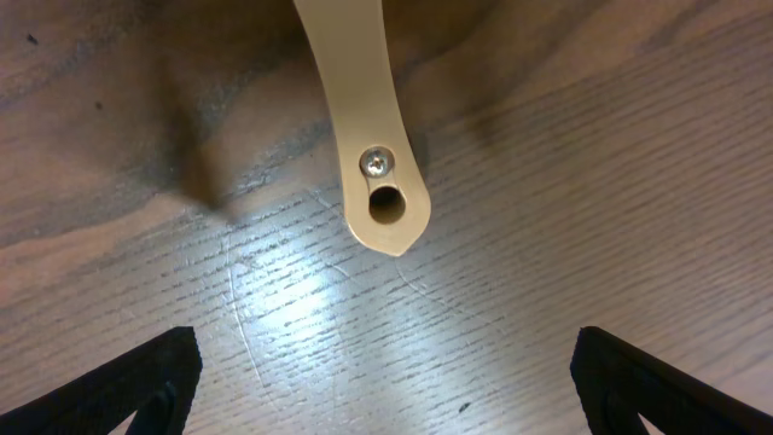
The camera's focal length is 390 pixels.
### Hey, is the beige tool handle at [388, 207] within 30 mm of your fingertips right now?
no

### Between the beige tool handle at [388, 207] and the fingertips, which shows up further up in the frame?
the beige tool handle at [388, 207]

